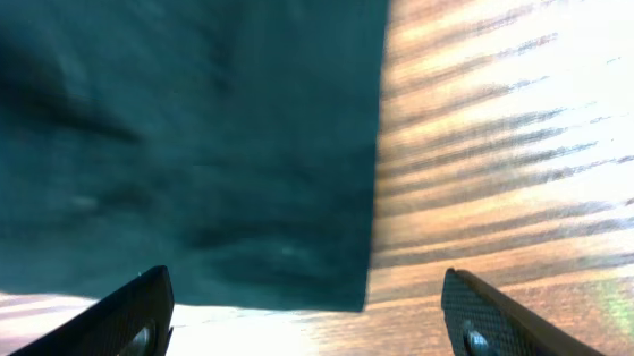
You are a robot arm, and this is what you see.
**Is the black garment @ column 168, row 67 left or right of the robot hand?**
left

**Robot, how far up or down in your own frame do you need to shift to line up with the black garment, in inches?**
up: 2.0

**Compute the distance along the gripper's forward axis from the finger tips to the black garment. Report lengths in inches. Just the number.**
0.9

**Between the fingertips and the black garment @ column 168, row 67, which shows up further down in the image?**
the fingertips

